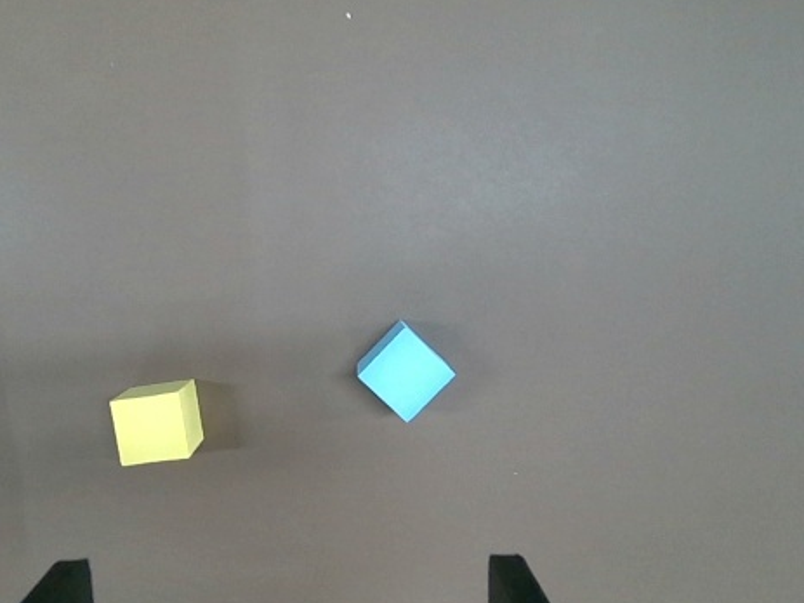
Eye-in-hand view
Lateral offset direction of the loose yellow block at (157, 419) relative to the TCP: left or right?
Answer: It's left for the loose yellow block at (157, 419).
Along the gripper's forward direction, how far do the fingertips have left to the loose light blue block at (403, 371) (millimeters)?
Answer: Roughly 413 millimetres.
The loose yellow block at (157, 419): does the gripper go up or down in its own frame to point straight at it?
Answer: Move the gripper down.
